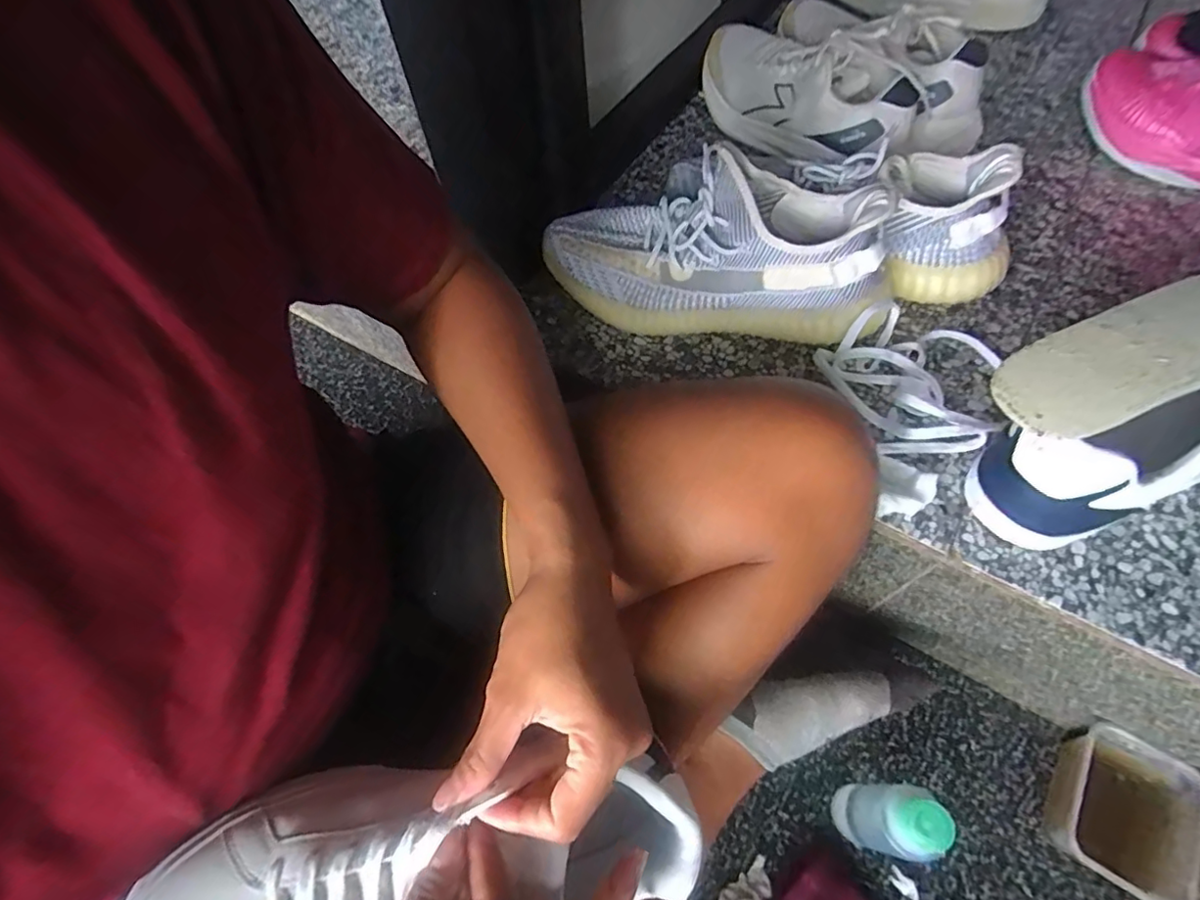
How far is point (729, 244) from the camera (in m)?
0.42
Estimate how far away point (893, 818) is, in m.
0.40
